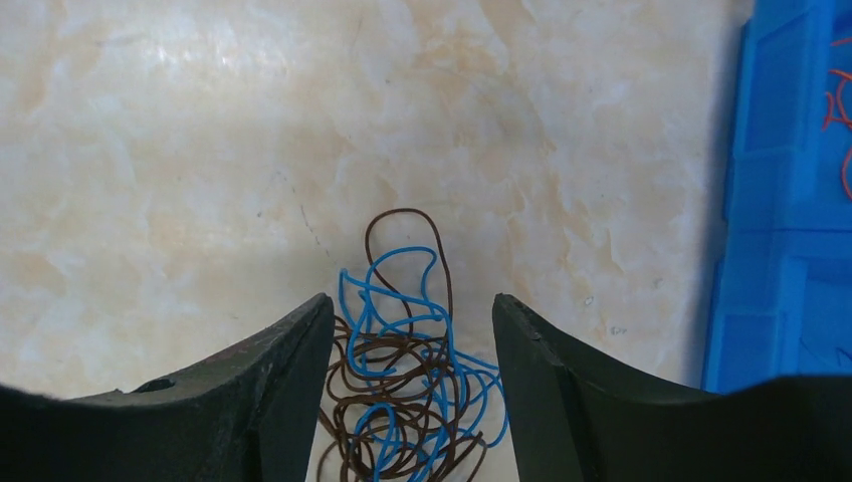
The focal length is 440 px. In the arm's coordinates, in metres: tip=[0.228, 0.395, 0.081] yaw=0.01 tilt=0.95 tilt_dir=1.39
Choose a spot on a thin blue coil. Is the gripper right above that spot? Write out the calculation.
Thin blue coil: at (371, 323)
Going straight down, the gripper lands at: (381, 292)
Gap right in the image ≈ -0.005 m
Gap up in the image ≈ -0.016 m
Image right, in the arm's axes = (cos(yaw), sin(yaw)) = (cos(0.01), sin(0.01)) = (1.000, 0.010)
Image up, in the arm's axes = (-sin(yaw), cos(yaw)) = (-0.010, 1.000)
Move = gap right · image right + gap up · image up = -0.005 · (1.000, 0.010) + (-0.016) · (-0.010, 1.000) = (-0.005, -0.016) m
Target = tip + move = (0.228, 0.395) + (-0.005, -0.016) = (0.223, 0.379) m
Length of the move = √((-0.005)² + (-0.016)²) = 0.017 m
Lined up (within 0.02 m)? 0.017 < 0.02, so yes
